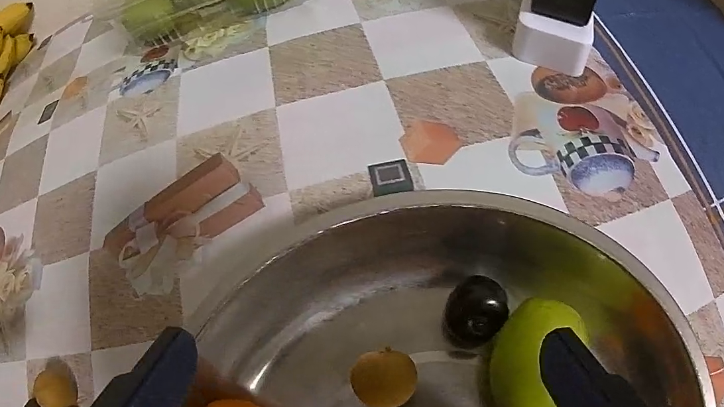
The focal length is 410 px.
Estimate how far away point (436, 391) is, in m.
0.156
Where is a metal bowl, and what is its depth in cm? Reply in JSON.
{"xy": [365, 278], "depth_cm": 17.2}
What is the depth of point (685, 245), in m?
0.165
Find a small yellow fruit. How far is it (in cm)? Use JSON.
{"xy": [384, 379], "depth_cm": 13.9}
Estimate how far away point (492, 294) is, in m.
0.149
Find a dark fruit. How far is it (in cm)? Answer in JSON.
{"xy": [475, 310], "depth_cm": 14.9}
